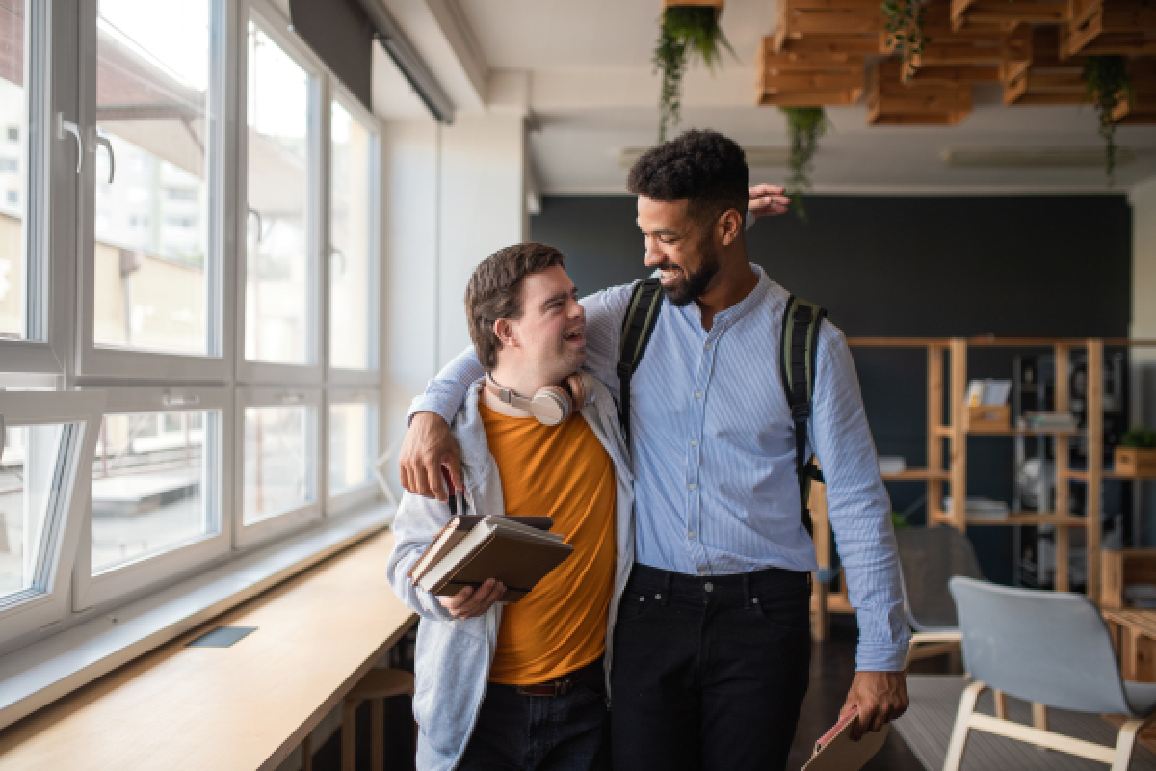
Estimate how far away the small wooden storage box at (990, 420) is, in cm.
533.6
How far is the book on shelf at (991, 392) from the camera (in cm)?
542.2
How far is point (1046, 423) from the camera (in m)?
5.59
